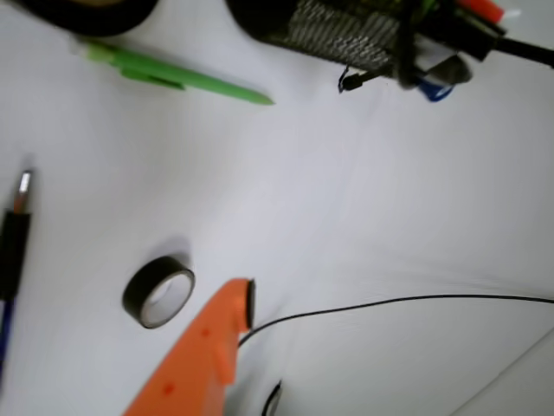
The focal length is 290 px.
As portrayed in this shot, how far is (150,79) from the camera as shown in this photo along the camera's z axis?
0.141 metres

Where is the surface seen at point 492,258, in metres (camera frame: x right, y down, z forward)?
(0.344, 0.076, 0.496)

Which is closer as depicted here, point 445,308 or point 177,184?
point 177,184

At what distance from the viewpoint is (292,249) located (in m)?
0.461

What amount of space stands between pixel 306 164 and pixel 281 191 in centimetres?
5.1

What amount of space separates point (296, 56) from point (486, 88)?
0.313 metres

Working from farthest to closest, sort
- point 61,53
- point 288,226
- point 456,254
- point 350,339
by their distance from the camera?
point 350,339
point 456,254
point 288,226
point 61,53

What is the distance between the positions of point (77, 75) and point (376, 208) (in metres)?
0.510

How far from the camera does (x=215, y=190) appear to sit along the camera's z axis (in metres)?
0.227

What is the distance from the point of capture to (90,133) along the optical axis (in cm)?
13.1

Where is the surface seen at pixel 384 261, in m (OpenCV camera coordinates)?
(0.198, 0.097, 0.597)

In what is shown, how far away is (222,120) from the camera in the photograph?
0.656 feet

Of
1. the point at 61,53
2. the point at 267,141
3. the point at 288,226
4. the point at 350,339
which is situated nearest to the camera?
the point at 61,53

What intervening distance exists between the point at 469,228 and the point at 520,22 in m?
0.295

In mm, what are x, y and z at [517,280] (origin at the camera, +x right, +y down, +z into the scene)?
(384, 112, 492)

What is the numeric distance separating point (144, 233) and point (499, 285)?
0.570 meters

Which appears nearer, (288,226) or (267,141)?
(267,141)

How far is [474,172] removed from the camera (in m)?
0.455

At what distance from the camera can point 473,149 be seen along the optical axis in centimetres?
44.2

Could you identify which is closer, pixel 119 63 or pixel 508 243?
pixel 119 63

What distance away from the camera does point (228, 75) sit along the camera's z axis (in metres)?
0.186

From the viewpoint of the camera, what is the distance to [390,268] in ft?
1.956

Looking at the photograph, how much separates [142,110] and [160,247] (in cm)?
9.3
